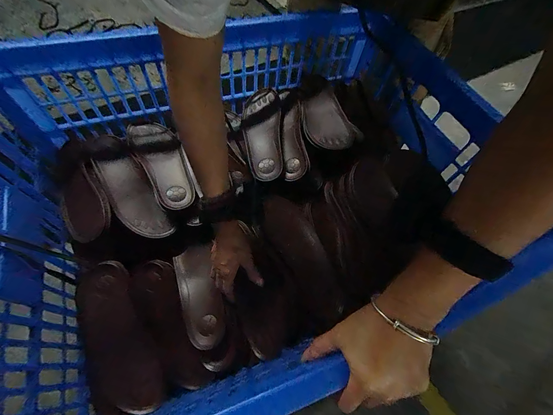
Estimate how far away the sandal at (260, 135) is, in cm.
62.0
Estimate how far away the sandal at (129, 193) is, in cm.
55.8
